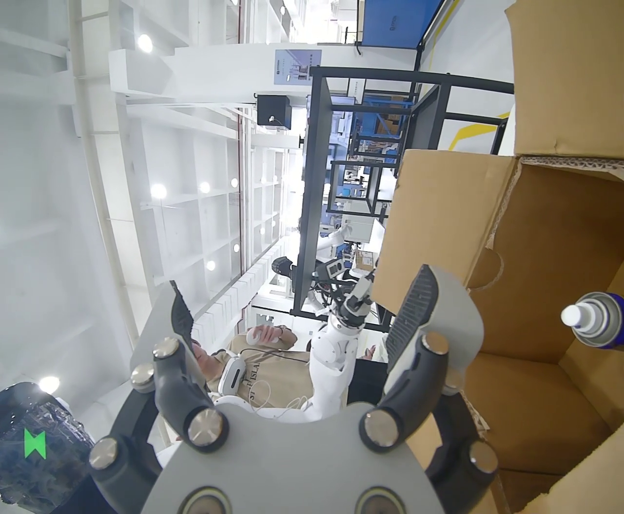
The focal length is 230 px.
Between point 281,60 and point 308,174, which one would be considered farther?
point 281,60

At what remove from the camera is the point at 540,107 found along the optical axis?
0.15 m

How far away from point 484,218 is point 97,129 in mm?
3872

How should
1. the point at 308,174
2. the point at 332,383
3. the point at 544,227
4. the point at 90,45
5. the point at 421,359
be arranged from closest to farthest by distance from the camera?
the point at 421,359, the point at 544,227, the point at 332,383, the point at 308,174, the point at 90,45

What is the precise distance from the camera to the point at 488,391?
9.41 inches

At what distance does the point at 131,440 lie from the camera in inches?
2.41

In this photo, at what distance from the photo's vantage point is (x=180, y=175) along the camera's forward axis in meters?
3.88

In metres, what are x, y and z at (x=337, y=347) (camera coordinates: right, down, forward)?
(0.067, 0.206, 0.506)

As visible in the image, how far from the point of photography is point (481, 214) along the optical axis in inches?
9.30

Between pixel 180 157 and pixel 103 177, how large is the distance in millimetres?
1249

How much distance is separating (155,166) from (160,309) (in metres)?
4.19

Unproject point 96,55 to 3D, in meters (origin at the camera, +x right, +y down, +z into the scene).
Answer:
(-2.344, -2.225, 2.346)

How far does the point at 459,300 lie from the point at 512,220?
0.718 ft

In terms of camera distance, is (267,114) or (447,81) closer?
(447,81)

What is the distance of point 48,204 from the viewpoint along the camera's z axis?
238.6 centimetres

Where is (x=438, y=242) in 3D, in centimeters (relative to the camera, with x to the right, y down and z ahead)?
(15.4, -1.2, 27.0)

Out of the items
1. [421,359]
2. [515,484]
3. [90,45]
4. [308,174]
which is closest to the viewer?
[421,359]

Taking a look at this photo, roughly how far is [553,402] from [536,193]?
0.722ft

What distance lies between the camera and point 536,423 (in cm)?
20.4

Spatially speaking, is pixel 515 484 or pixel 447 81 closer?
pixel 515 484

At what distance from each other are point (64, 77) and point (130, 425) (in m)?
3.99

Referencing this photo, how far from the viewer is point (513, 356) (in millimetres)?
284

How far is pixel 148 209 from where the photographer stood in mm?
3372
